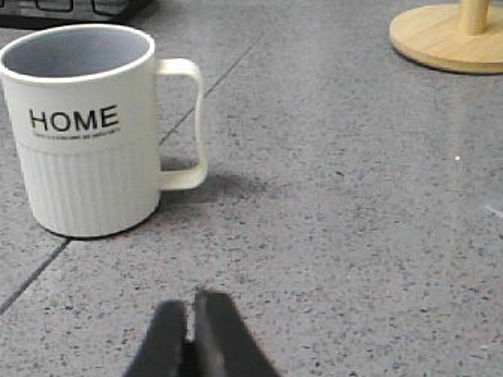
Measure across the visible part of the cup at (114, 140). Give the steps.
Physical span ≈ 11.6 cm
Edges: (87, 24), (135, 225)
Span in pixels = sqrt((135 - 87)^2 + (225 - 24)^2) = 207 px
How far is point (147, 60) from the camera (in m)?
0.371
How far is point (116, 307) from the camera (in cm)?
35.0
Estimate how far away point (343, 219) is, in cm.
40.4
